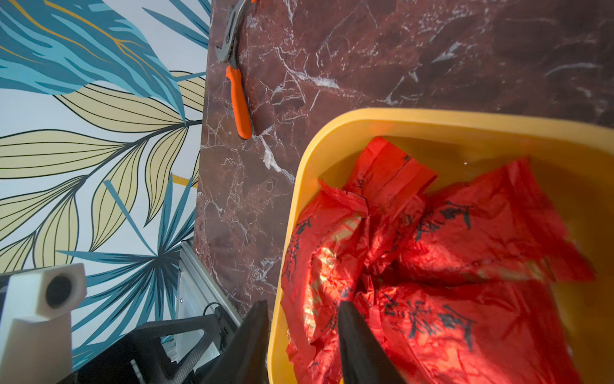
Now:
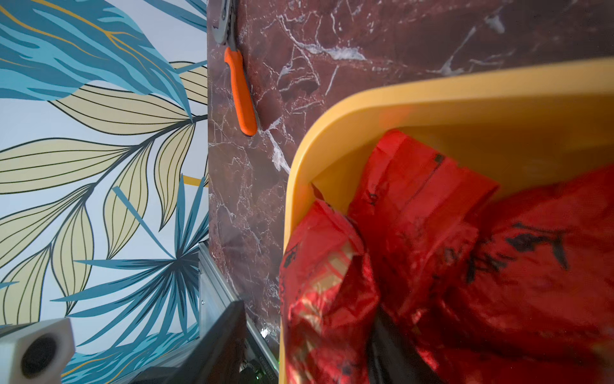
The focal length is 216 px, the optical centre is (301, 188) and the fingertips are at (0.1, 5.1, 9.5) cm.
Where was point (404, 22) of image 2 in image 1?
[364, 67]
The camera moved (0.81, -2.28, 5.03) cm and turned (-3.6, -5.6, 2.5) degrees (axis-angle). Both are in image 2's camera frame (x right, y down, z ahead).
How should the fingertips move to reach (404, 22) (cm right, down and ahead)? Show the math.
In image 1: (364, 67)
Lens distortion: small
Without the rotation = (364, 67) rotated by (3.6, 5.6, -2.5) degrees = (385, 41)
Parallax in x = 385 - 404 = -19 px
Pixels from centre = 385 - 301 = 84 px
Depth = (focal length * move right - pixels from centre * move ahead) / parallax = (216 * 0.81 - 84 * 5.03) / (-19) = (174.96 - 422.52) / (-19) = -247.56 / (-19) = 13.0 cm
Right of the camera ~ 6.3 cm
Down from the camera ~ -9.3 cm
From the fingertips = (right, down, depth) - fingertips = (6.3, -9.3, 13.0) - (0.1, 5.1, 9.5) = (6.2, -14.4, 3.5) cm
If I closed now, would that point be between the fingertips? no
